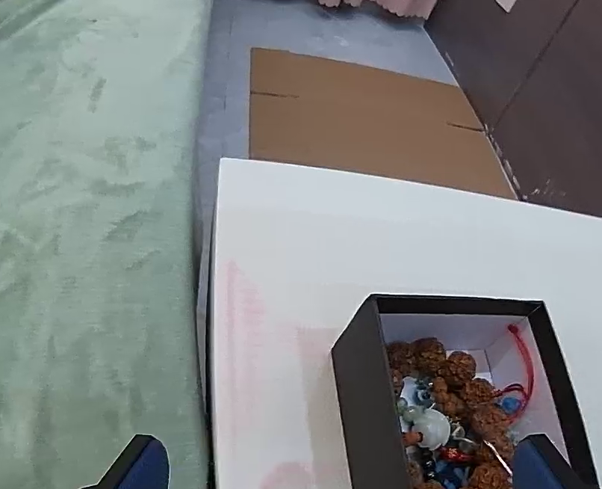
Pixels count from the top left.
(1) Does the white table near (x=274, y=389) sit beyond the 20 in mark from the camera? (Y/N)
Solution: N
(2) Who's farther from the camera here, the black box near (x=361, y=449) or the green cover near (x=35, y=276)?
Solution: The green cover is more distant.
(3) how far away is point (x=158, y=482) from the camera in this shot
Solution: It's roughly 3.8 in from the lens.
